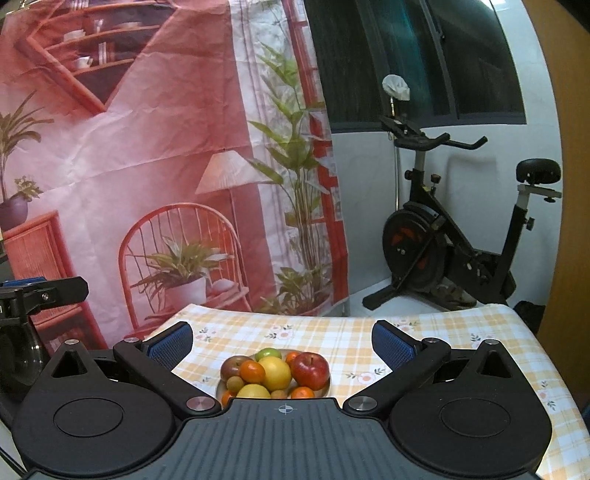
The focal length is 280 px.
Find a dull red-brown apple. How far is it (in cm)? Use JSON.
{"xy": [232, 365], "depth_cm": 43.4}
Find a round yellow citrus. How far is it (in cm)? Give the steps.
Position in the image: (275, 372)
Opposite edges: (264, 376), (290, 370)
Size in pixels = sqrt((290 - 264)^2 + (376 - 370)^2) = 27 px
True size: about 4.2 cm
Depth = focal length * true size / size in pixels = 280 * 4.2 / 27 = 43.6 cm
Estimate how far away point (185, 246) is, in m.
0.812
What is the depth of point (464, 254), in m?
0.915
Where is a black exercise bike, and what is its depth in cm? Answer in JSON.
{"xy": [442, 240], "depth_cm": 119.0}
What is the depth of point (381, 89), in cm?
155.9
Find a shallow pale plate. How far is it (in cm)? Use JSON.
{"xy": [218, 388], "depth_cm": 42.9}
